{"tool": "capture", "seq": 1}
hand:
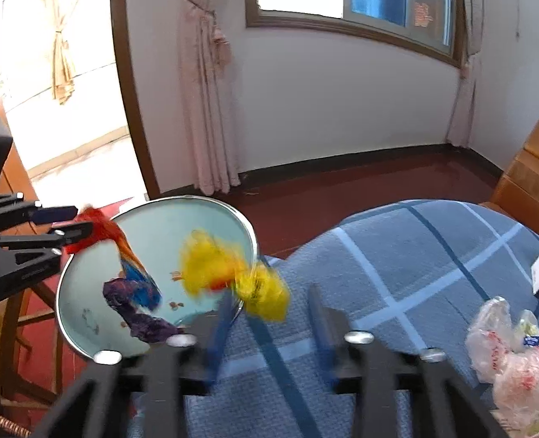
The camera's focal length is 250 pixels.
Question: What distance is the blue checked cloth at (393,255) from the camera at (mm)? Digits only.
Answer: 214

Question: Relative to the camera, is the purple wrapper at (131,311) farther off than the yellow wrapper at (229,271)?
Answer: yes

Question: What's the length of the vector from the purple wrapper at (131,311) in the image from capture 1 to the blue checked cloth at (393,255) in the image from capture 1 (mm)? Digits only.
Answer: 319

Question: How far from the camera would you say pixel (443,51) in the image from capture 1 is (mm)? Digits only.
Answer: 1332

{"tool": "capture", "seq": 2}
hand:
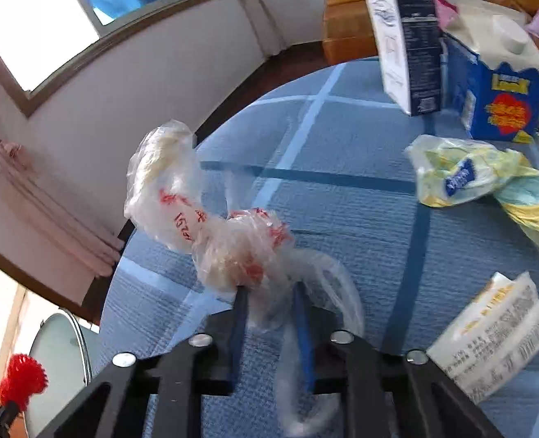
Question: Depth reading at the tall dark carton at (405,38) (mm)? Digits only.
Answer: 129

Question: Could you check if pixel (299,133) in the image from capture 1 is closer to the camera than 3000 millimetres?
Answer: yes

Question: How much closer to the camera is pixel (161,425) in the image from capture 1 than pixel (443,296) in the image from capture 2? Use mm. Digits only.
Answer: 59

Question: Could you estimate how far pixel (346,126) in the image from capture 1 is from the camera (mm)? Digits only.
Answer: 1407

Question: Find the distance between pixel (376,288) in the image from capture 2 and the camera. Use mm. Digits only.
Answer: 114

